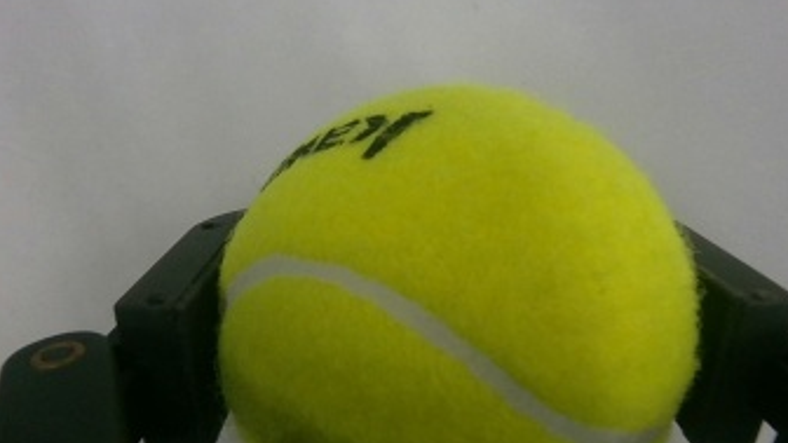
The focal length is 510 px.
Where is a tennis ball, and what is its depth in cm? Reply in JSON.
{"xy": [460, 294], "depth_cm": 5.7}
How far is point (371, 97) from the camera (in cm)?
11.6
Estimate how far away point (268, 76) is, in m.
0.12
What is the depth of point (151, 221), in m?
0.12
